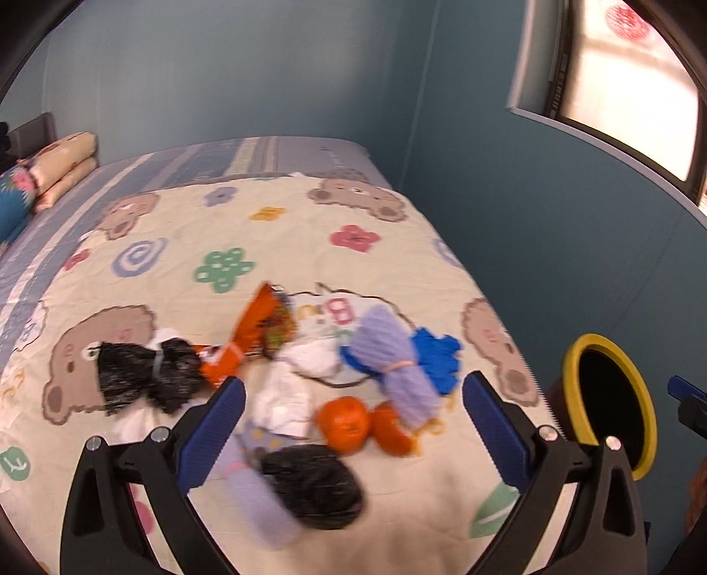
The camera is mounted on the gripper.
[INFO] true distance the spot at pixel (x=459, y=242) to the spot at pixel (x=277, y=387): 103 cm
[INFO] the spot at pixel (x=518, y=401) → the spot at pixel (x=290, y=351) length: 27 cm
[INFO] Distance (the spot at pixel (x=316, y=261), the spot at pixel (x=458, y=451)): 32 cm
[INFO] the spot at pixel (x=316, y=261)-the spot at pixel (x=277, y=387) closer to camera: the spot at pixel (x=277, y=387)
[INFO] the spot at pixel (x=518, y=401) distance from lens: 26 cm
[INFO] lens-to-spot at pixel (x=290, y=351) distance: 27 cm
